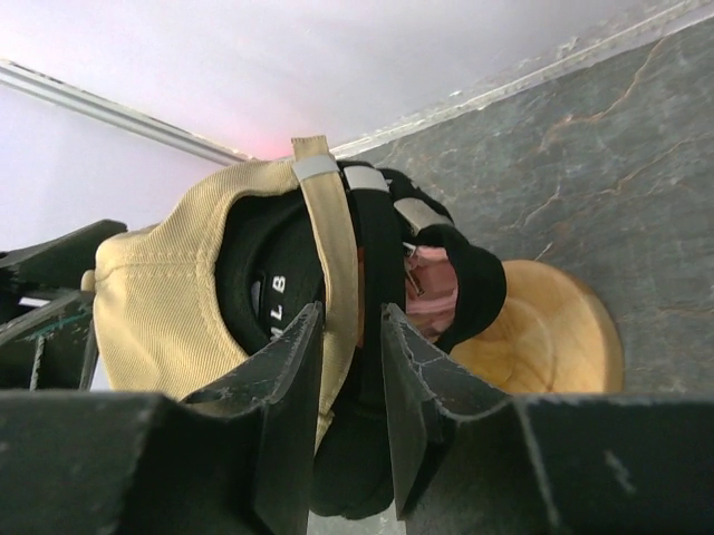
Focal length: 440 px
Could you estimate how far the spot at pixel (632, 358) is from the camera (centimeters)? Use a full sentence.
Looking through the camera, the spot at pixel (632, 358) is about 26.6cm away.
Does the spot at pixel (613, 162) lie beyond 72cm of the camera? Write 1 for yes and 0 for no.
0
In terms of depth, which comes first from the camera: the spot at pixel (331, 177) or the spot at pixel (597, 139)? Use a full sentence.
Of the spot at pixel (597, 139) and the spot at pixel (331, 177), the one nearer the lens is the spot at pixel (331, 177).
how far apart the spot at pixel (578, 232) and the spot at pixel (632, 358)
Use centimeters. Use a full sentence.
The direct distance between the spot at pixel (578, 232) and the spot at pixel (632, 358) works out to 9.6cm.
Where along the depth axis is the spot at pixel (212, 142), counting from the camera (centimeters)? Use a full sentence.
The depth of the spot at pixel (212, 142) is 85.0cm.
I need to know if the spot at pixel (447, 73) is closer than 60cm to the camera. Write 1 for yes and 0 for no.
1
